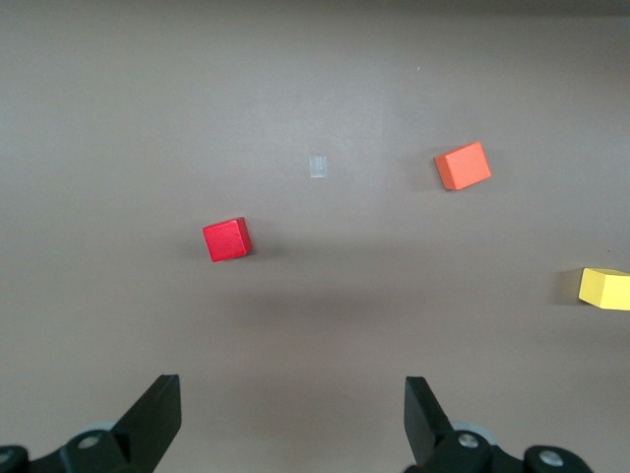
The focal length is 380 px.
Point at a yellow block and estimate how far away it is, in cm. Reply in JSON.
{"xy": [604, 288], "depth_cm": 52.5}
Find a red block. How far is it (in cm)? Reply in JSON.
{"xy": [228, 241], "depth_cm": 51.8}
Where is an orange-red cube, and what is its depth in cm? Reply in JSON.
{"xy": [463, 167], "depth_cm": 50.4}
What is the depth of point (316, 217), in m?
0.560
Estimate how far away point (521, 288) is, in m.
0.580
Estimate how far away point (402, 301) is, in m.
0.581
